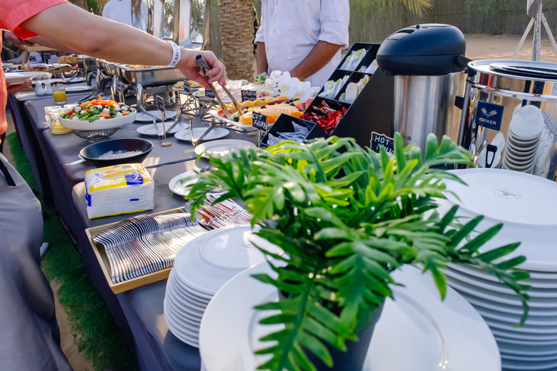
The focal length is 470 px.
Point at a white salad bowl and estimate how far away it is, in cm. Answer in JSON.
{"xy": [98, 122], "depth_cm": 190.0}
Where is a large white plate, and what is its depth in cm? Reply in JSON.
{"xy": [217, 259], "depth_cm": 88.4}
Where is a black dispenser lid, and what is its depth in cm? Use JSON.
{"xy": [423, 51], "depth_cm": 112.6}
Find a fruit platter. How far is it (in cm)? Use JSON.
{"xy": [260, 108], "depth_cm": 185.5}
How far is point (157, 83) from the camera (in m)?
2.420
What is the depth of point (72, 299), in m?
2.090
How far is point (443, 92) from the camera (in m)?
1.209
